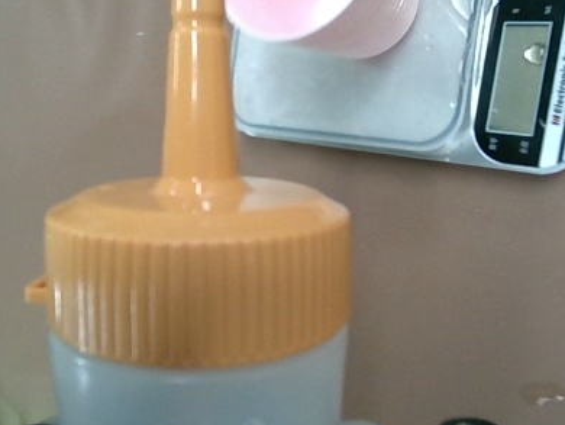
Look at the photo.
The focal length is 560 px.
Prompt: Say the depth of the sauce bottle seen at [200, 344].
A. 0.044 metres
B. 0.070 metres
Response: B. 0.070 metres

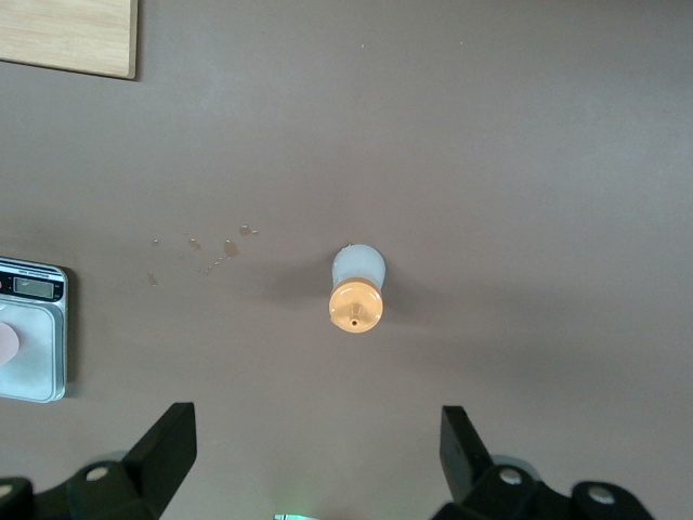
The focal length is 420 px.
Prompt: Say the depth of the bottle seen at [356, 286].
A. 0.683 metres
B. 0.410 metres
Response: B. 0.410 metres

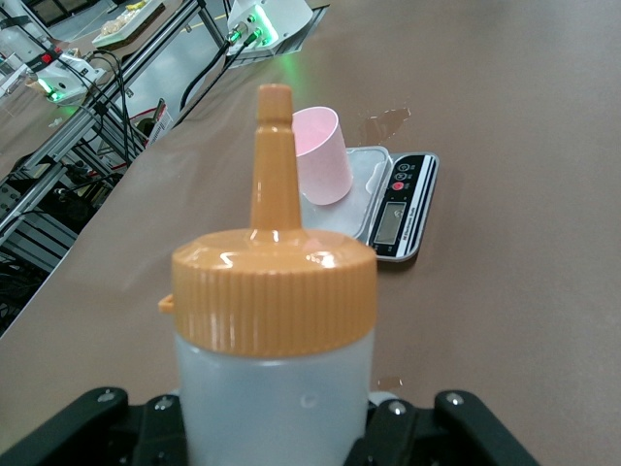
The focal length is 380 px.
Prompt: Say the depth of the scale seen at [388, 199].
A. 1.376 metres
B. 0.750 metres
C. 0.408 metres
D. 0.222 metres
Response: C. 0.408 metres

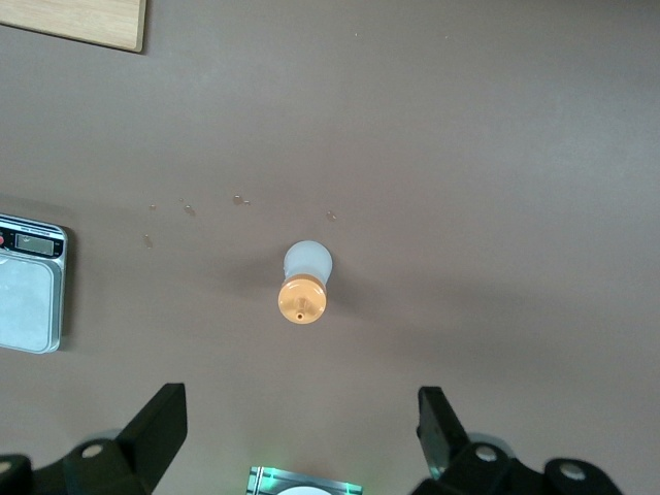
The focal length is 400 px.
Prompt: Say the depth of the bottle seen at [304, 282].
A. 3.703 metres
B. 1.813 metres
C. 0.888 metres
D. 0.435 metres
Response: D. 0.435 metres

